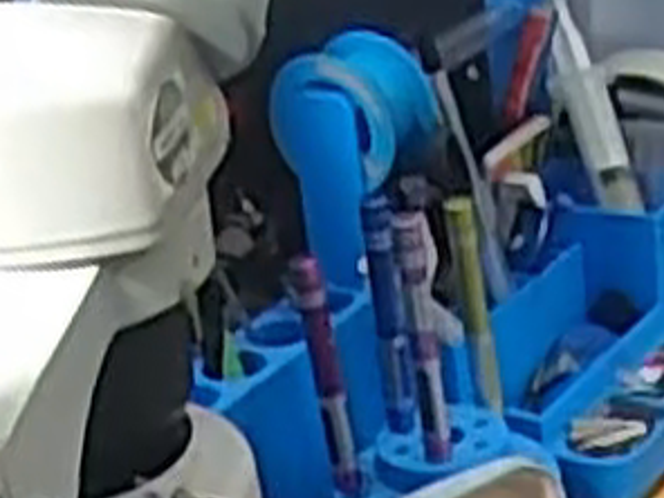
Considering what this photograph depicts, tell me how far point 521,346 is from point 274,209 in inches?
4.59

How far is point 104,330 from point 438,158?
9.01 inches

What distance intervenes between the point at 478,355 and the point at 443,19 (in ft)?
0.531

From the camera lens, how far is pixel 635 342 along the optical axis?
26.18 inches

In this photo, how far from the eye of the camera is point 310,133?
609 millimetres

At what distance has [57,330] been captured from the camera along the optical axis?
1.310ft

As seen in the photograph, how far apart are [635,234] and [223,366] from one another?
0.178m

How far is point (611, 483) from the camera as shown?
60.6 centimetres

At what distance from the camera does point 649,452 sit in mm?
617

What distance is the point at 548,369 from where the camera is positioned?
0.656m

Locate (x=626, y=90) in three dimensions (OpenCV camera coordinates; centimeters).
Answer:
(12.4, -6.6, 72.7)

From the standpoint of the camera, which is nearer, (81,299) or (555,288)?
(81,299)

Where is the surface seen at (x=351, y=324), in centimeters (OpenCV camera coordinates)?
(0.7, 2.7, 61.3)

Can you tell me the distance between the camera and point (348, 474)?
559 mm

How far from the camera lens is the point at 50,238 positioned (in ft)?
1.289

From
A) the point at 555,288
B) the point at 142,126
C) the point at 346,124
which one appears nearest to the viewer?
the point at 142,126

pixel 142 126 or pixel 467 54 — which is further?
pixel 467 54

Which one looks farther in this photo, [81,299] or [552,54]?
[552,54]

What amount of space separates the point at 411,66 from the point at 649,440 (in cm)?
15.9

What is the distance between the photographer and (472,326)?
22.88 inches

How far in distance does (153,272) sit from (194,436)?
8.1 centimetres

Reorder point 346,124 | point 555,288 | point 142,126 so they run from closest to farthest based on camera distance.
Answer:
1. point 142,126
2. point 346,124
3. point 555,288

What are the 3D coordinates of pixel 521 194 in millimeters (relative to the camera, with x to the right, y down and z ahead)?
(74, -21, 675)
